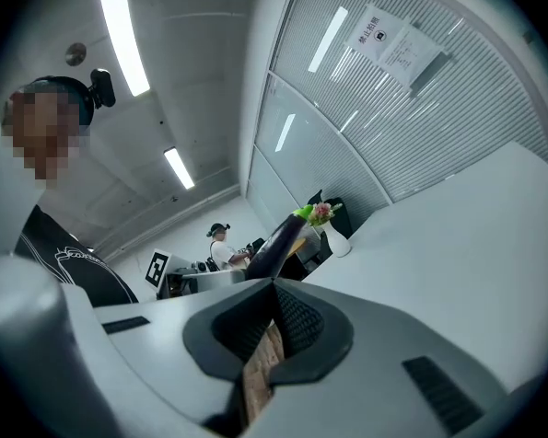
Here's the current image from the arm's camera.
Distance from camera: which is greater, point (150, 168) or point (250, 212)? point (250, 212)
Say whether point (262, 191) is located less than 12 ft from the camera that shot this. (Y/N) Y
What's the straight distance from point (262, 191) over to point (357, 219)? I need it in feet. 6.7 ft
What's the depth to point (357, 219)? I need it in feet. 3.9 ft
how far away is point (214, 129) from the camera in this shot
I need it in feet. 8.9 ft
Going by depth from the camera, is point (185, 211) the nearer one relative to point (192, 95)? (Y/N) N
